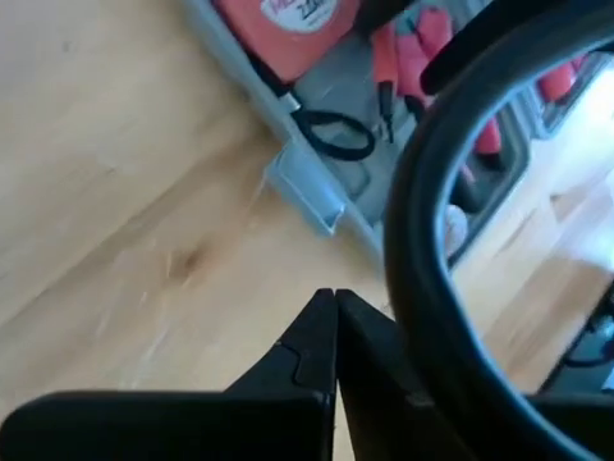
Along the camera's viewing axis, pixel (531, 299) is 330 mm out.
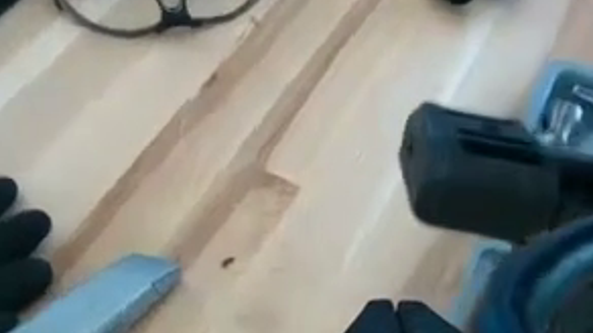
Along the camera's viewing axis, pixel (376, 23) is 433 mm out.
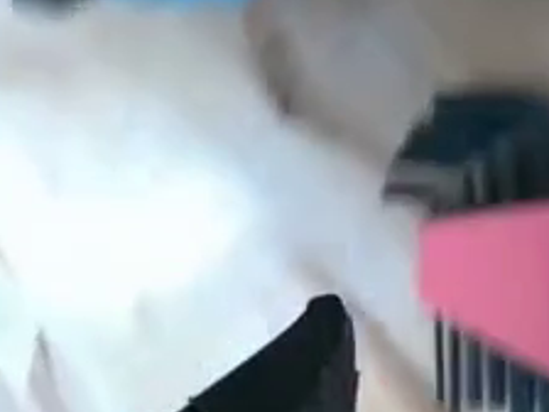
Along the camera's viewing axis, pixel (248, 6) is 186 mm out.
